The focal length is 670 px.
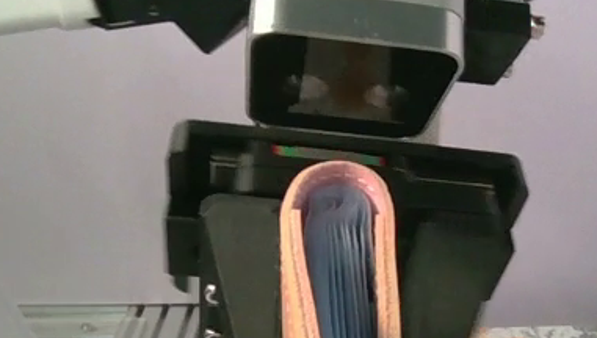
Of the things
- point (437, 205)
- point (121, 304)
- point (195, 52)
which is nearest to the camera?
point (437, 205)

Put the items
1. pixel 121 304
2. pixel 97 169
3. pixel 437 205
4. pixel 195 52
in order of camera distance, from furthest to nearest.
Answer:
pixel 121 304 > pixel 97 169 > pixel 195 52 > pixel 437 205

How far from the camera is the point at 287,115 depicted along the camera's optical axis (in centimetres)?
16.2

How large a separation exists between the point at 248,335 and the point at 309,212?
5.6 centimetres

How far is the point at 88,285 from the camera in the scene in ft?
2.61

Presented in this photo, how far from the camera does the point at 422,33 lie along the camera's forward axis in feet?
0.42

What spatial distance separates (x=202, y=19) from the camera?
24.2cm

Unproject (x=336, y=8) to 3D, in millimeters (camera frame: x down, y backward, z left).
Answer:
(-30, -130, -7)

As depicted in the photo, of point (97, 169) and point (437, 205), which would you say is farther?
point (97, 169)

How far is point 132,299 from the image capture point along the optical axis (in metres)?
0.80

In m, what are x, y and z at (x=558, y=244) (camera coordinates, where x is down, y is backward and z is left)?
(0.084, -0.717, -0.286)

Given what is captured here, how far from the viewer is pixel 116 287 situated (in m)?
0.79

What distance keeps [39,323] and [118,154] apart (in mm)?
236

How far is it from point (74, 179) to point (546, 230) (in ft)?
1.66

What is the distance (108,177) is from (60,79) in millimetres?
112

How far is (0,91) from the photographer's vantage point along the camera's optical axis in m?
0.69

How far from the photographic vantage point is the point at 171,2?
0.24m

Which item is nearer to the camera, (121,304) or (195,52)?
(195,52)

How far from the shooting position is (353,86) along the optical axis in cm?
14.7

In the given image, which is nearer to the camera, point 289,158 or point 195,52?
point 289,158

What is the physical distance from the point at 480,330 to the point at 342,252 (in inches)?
26.42

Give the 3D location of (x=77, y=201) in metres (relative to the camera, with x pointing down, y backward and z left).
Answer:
(0.036, -0.741, 0.236)

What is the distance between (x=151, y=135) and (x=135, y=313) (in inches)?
8.95
